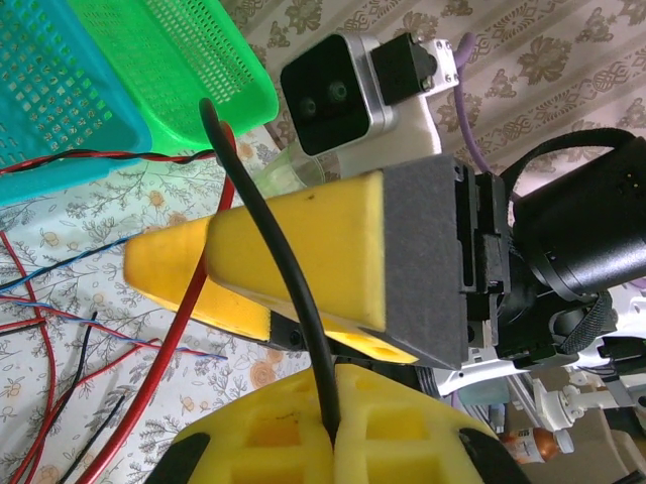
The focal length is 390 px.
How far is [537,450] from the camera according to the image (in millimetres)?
732

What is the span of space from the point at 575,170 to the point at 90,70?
1.227ft

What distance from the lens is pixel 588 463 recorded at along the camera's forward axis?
2267 mm

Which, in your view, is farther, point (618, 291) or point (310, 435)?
point (618, 291)

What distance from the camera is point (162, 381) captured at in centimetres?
38.0

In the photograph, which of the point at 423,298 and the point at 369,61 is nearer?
the point at 423,298

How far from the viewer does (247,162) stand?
63.2 centimetres

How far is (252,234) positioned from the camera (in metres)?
0.081

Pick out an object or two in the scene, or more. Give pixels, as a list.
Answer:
- black cable [267, 232]

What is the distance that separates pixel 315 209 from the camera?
0.082 m

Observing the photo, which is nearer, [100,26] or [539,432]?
[100,26]

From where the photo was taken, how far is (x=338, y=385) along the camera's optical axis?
8.0 centimetres

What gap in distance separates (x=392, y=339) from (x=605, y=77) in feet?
2.212

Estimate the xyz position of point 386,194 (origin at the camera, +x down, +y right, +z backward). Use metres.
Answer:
(-0.010, 0.013, -0.083)

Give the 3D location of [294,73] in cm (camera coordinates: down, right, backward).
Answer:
(-6.4, -1.2, -14.7)

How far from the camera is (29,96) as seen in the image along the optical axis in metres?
0.357

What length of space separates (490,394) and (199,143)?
0.819m

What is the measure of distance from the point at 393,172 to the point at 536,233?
0.117 m
